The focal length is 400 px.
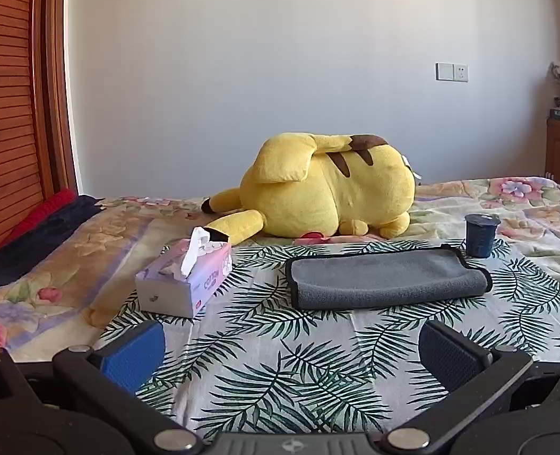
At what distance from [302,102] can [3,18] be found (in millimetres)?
1338

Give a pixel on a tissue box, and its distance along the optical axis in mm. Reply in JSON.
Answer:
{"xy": [185, 279], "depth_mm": 489}

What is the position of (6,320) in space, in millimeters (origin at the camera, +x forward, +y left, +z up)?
(440, 381, -127)

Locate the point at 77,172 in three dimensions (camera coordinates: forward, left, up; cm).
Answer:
(188.1, 107.1, 29.3)

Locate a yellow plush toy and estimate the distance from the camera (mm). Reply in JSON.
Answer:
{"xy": [323, 194], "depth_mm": 817}

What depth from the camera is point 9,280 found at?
1.817ft

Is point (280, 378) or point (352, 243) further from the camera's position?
point (352, 243)

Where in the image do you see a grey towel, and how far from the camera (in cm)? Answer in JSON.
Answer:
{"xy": [384, 276], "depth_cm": 57.6}

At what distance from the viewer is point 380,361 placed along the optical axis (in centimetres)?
39.7

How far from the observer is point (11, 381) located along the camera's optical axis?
7.1cm

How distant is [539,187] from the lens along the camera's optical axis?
1.03m

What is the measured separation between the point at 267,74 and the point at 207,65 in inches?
11.31

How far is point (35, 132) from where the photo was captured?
2.726ft

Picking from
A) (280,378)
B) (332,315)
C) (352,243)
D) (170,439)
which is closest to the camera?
(170,439)

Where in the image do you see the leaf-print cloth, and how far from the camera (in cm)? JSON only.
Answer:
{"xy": [291, 369], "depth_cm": 39.4}

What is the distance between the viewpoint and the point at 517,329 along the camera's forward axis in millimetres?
419

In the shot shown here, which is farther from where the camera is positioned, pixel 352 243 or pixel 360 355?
pixel 352 243

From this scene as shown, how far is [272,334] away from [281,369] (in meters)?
0.06

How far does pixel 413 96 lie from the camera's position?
5.617ft

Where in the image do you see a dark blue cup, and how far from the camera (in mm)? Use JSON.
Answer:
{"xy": [481, 234], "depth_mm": 629}

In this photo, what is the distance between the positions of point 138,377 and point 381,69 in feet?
6.00

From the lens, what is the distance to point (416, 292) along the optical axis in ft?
1.66
